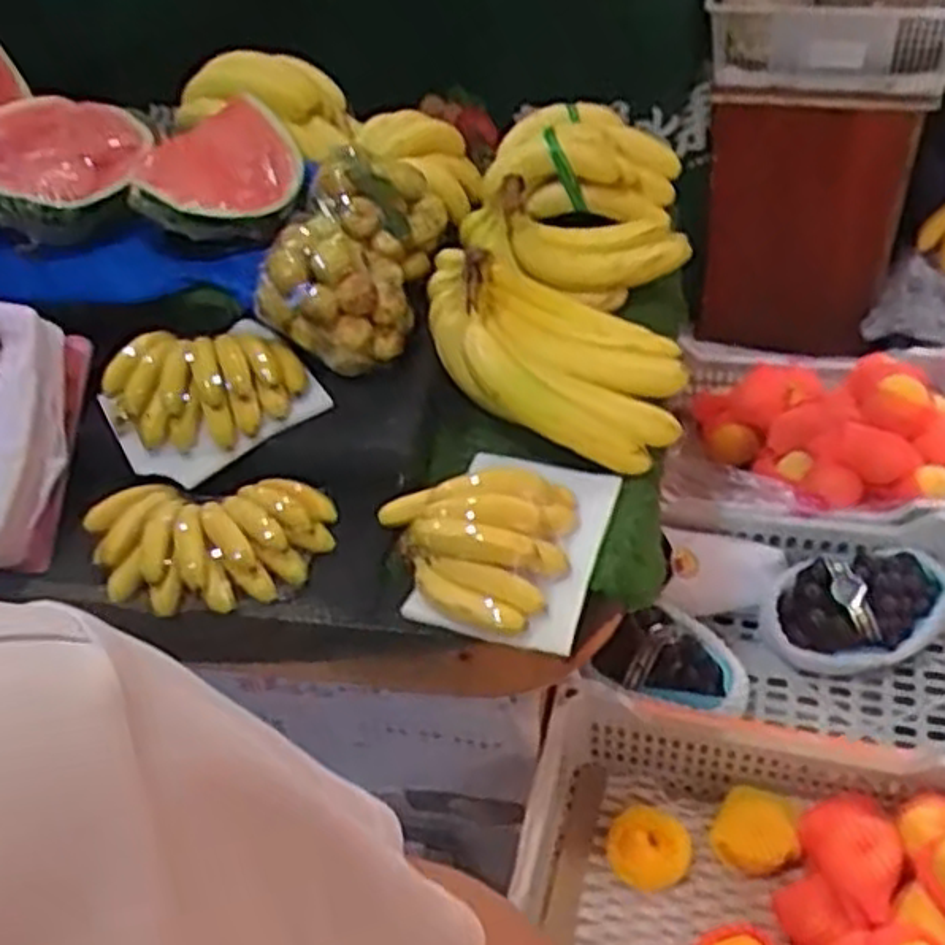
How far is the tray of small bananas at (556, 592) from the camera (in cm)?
91.0
